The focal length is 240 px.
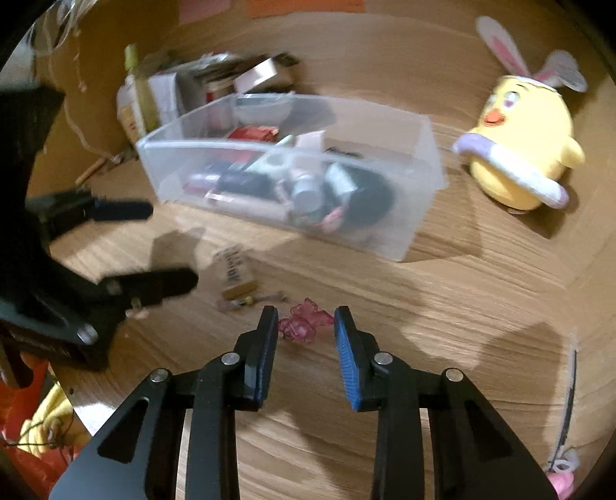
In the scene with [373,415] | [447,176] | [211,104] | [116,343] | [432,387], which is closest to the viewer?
[432,387]

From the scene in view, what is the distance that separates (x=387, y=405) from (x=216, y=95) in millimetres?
415

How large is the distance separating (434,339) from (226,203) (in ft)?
0.629

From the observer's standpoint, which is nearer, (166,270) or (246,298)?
(166,270)

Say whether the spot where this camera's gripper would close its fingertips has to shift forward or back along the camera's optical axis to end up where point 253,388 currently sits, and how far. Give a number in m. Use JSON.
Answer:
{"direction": "back", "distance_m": 0.064}

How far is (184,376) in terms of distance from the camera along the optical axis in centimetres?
6.9

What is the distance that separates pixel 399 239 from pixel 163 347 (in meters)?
0.174

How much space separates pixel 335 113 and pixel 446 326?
0.245m

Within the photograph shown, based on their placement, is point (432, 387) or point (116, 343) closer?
point (432, 387)

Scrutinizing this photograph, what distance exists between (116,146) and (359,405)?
23.55 inches

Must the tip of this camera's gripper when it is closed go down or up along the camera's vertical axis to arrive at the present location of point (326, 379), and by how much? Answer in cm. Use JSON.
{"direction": "down", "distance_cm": 3.2}

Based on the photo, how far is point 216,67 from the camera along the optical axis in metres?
0.253

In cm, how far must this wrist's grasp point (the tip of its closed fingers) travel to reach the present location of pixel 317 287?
3.3

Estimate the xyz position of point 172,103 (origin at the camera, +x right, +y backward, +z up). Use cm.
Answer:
(-19.8, -26.3, 22.8)

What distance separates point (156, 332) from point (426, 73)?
1.446 ft

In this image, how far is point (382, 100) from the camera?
0.304 meters

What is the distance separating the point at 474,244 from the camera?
7.08 inches

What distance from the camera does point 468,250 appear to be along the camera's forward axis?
0.175 metres

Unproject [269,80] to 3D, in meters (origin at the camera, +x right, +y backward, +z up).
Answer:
(-0.052, -0.285, 0.263)

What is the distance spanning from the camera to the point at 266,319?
0.102 m

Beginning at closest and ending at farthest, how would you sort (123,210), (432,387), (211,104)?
(432,387) < (123,210) < (211,104)

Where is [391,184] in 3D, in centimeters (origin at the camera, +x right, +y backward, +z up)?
(4.9, -12.3, 4.0)

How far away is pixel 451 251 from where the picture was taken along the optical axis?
175 millimetres

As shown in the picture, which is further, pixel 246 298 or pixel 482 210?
pixel 482 210

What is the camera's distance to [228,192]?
0.184 meters

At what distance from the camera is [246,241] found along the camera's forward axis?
0.186 m

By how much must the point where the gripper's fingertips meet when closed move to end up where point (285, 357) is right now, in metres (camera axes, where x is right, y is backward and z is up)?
(-0.012, 0.003, -0.022)
